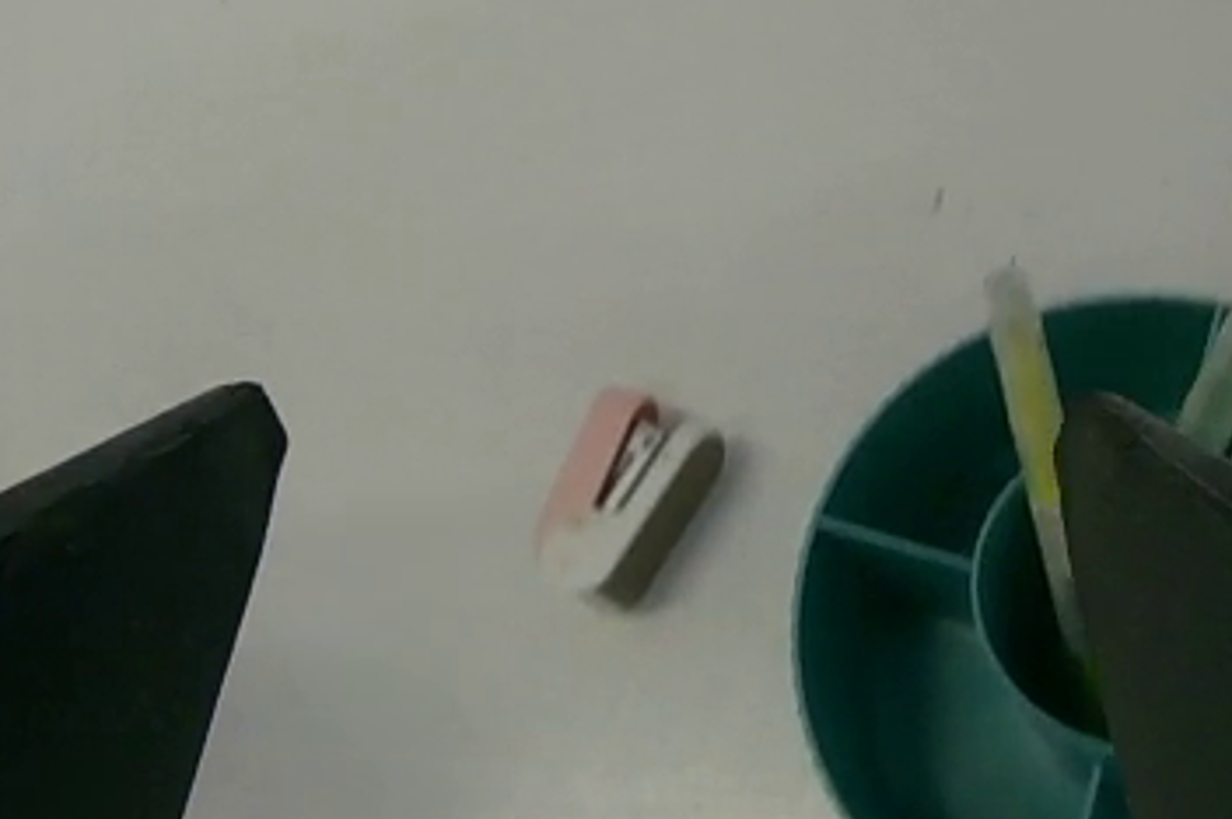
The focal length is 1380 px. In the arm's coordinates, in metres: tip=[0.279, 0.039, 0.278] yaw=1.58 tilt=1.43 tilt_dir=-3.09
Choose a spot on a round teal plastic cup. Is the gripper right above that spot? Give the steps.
Round teal plastic cup: at (967, 761)
Where the gripper would land: (1017, 808)
Error right in the image ≈ -0.011 m
Error up in the image ≈ 0.012 m
Image right, in the arm's axes = (cos(yaw), sin(yaw)) = (cos(1.58), sin(1.58)) = (-0.009, 1.000)
Image up, in the arm's axes = (-sin(yaw), cos(yaw)) = (-1.000, -0.009)
Move = error right · image right + error up · image up = -0.011 · (-0.009, 1.000) + 0.012 · (-1.000, -0.009) = (-0.012, -0.011) m
Target = tip + move = (0.279, 0.039) + (-0.012, -0.011) = (0.267, 0.028) m
Length of the move = √((-0.012)² + (-0.011)²) = 0.016 m
Lined up (within 0.02 m)? 0.016 < 0.02, so yes
